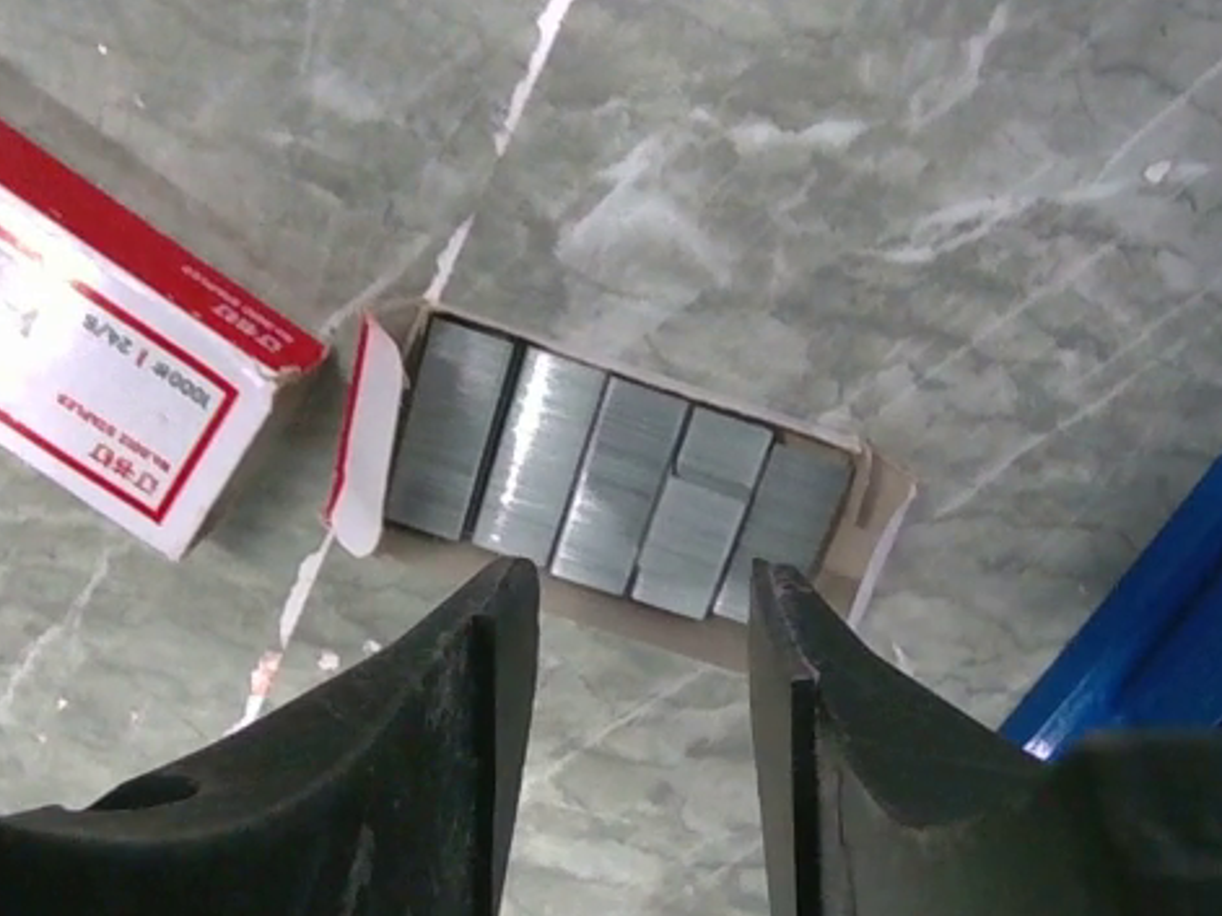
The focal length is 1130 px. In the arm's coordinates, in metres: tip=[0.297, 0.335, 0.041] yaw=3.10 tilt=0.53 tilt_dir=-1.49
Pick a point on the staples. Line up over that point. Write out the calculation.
Staples: at (616, 489)
Where the gripper would land: (659, 514)
Gap right in the image ≈ -0.007 m
Gap up in the image ≈ 0.003 m
Image right, in the arm's axes = (cos(yaw), sin(yaw)) = (cos(3.10), sin(3.10)) = (-0.999, 0.042)
Image up, in the arm's axes = (-sin(yaw), cos(yaw)) = (-0.042, -0.999)
Move = gap right × image right + gap up × image up = -0.007 × (-0.999, 0.042) + 0.003 × (-0.042, -0.999) = (0.007, -0.003) m
New position = tip + move = (0.297, 0.335) + (0.007, -0.003) = (0.304, 0.332) m
Distance to move = √(0.007² + (-0.003)²) = 0.008 m
Lined up already (within 0.02 m)? 0.008 < 0.02, so yes
